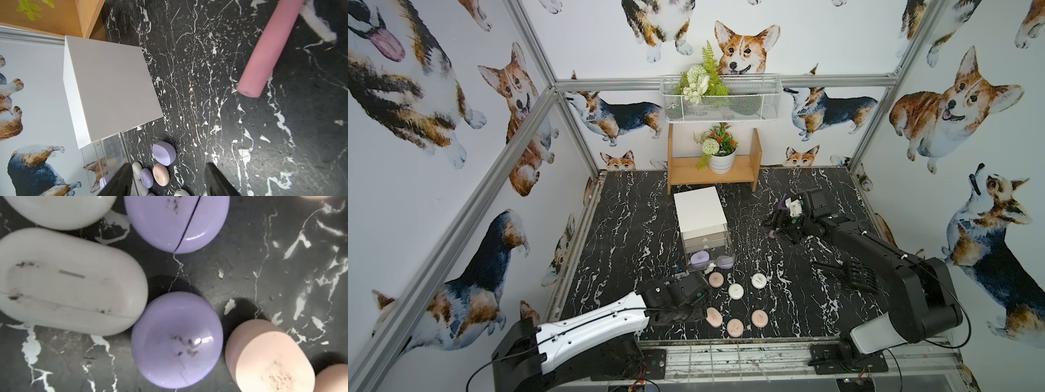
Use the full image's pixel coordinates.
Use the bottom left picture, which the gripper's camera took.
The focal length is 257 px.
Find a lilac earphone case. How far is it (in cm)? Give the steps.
Location: (177, 338)
Opposite edges: (150, 382), (204, 299)
Size in pixels = sqrt((204 - 150)^2 + (382 - 299)^2) = 99 px
Real size ≈ 4.9 cm
Depth = focal length * real size / size in pixels = 257 * 4.9 / 99 = 12.7 cm
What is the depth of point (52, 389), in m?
0.14
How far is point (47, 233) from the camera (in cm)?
10.9
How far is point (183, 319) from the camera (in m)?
0.13
